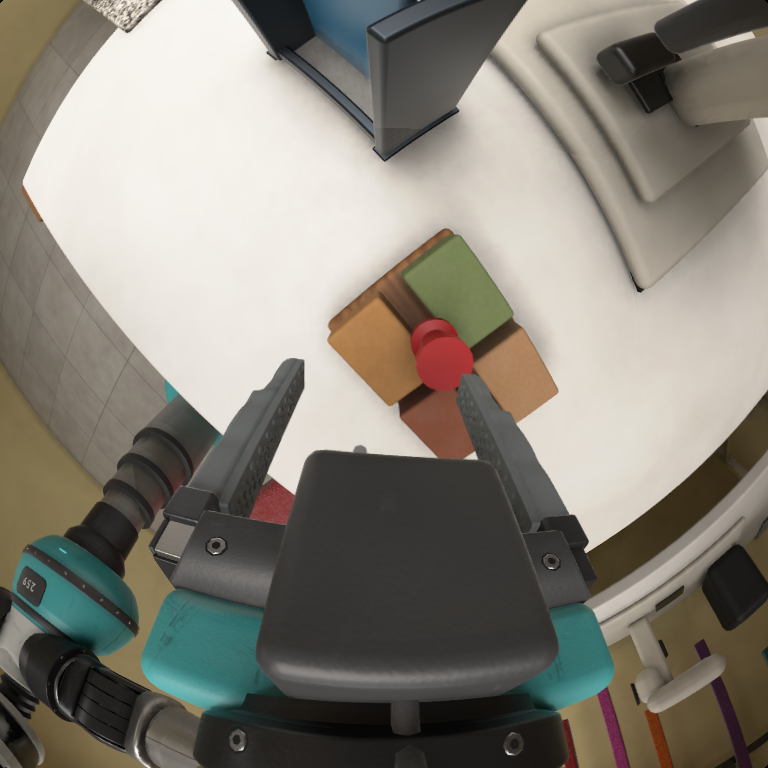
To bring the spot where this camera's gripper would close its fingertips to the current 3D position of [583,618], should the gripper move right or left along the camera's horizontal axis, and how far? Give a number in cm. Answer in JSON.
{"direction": "right", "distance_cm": 3.8}

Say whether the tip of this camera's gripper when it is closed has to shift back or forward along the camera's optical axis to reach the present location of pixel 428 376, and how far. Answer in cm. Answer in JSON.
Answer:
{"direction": "forward", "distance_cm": 7.7}

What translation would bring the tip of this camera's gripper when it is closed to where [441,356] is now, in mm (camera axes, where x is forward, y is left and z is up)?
(70, -43, 19)

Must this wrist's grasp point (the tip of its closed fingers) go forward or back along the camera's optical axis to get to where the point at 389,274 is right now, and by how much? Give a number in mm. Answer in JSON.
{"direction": "forward", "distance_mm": 136}

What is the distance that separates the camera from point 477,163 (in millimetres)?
269

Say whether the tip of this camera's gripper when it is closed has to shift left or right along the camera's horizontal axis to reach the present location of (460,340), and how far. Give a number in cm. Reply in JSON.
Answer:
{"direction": "right", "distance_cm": 5.7}

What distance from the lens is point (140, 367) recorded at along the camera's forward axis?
119.0 centimetres

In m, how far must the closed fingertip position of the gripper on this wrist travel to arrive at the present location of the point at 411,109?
0.196

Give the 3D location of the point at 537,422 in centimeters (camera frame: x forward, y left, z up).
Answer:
(40.3, -20.6, -5.2)

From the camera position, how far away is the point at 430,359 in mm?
239

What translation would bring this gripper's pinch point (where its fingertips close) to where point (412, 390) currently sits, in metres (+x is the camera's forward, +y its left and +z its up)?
(0.149, -0.029, -0.008)

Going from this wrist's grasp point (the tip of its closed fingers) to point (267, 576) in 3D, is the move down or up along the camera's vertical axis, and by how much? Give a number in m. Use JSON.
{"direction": "down", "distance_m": 0.036}

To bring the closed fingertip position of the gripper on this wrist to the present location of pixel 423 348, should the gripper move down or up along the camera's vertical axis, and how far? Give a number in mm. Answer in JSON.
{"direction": "up", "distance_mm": 24}

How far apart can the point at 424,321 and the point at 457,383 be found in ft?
0.219

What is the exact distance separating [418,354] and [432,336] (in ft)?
0.107

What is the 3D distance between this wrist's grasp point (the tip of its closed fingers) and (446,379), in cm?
9.2

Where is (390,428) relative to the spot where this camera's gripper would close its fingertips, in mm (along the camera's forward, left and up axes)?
(235, -9, -57)

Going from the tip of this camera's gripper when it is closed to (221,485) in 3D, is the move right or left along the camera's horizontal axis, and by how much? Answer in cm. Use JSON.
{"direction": "left", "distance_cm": 4.3}

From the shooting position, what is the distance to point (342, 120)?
24.9cm

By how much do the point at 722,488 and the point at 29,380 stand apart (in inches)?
181.96
